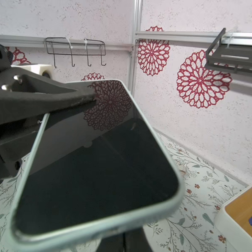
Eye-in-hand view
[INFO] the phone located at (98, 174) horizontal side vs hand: Left.
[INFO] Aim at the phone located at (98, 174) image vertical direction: Up.
